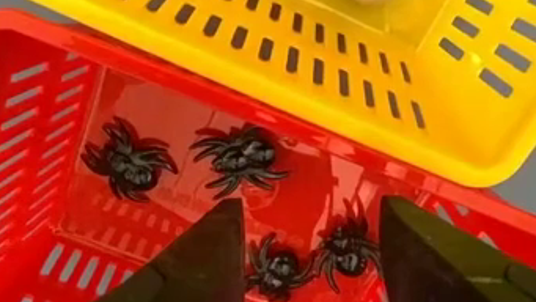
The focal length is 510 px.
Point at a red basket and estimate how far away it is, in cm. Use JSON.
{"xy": [47, 243], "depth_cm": 19.2}
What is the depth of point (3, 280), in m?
0.171
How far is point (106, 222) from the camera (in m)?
0.195
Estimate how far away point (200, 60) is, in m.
0.110
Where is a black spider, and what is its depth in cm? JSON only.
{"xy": [279, 277], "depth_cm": 20.0}
